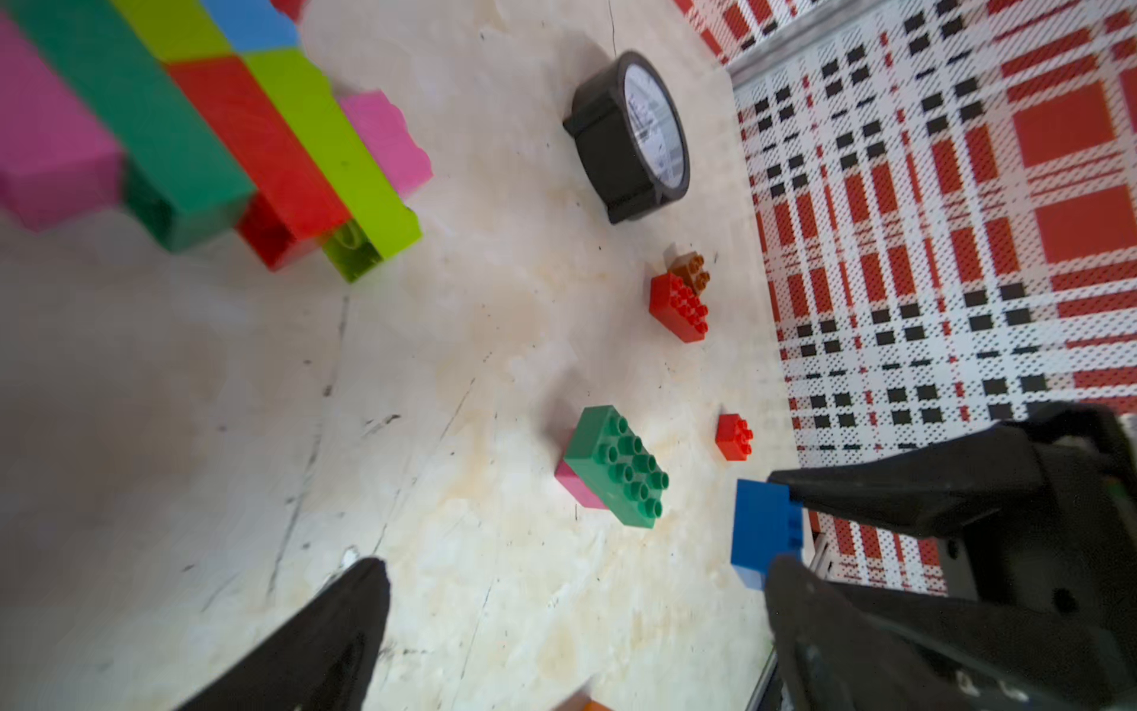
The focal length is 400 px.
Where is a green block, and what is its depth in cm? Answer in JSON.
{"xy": [610, 460], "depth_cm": 20.0}
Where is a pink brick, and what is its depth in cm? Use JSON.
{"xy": [566, 475], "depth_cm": 22.0}
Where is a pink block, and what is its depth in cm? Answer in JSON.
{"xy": [376, 119], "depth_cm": 14.2}
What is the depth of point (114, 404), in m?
0.107
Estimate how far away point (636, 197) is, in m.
0.289
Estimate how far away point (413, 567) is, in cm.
15.9
